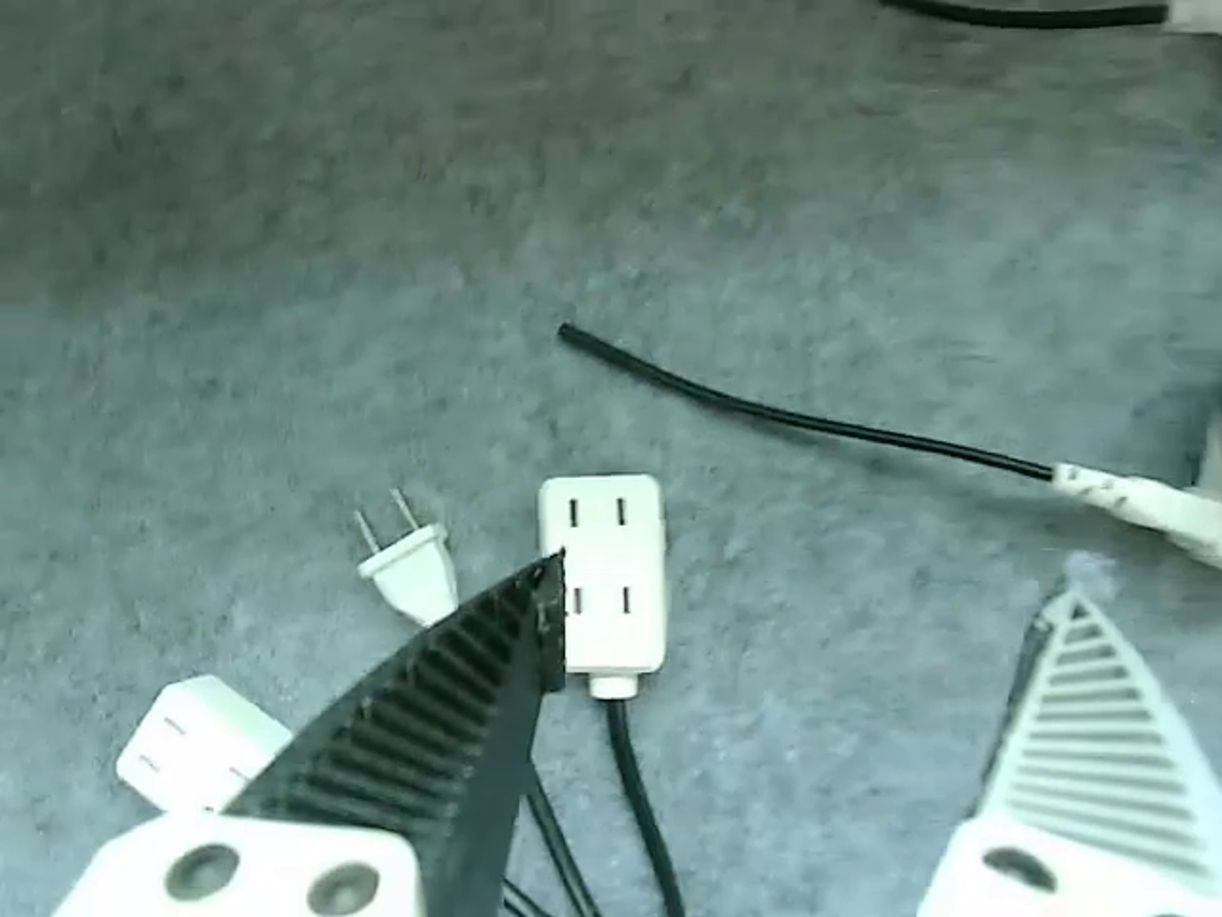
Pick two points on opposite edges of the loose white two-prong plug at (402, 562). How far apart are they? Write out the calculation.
Actual span: about 2.4 cm
Edge pixels: (377, 588), (440, 525)
Apparent span = sqrt((440 - 377)^2 + (588 - 525)^2) = 89 px
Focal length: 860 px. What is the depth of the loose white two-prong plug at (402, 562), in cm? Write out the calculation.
Depth = focal length * actual span / apparent span = 860 * 2.4 / 89 = 23.2 cm
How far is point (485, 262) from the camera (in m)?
0.255
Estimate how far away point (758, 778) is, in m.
0.219
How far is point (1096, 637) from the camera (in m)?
0.104
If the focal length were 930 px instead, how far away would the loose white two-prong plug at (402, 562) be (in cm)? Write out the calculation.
Depth = focal length * actual span / apparent span = 930 * 2.4 / 89 = 25.1 cm
